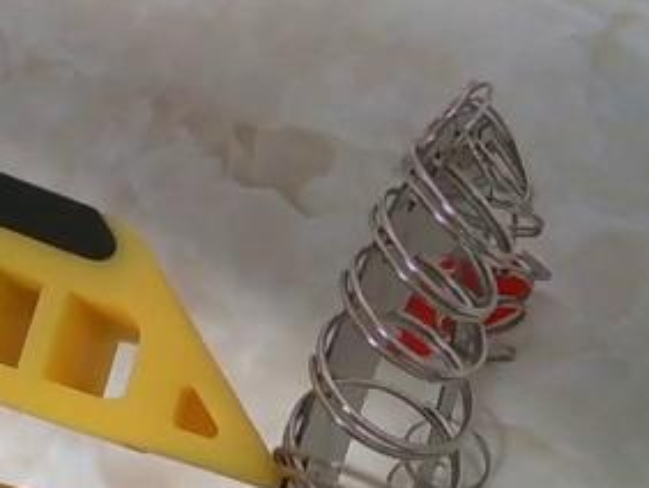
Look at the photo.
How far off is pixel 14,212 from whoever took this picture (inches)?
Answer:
Estimated at 4.2 inches.
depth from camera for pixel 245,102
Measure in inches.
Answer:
12.4 inches, roughly.
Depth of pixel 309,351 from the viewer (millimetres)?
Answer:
It's roughly 278 millimetres from the lens.
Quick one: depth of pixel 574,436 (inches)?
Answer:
I'd say 9.9 inches.
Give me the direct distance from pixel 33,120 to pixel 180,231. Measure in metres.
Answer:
Roughly 0.086 metres.
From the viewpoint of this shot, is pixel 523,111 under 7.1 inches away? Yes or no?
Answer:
No.
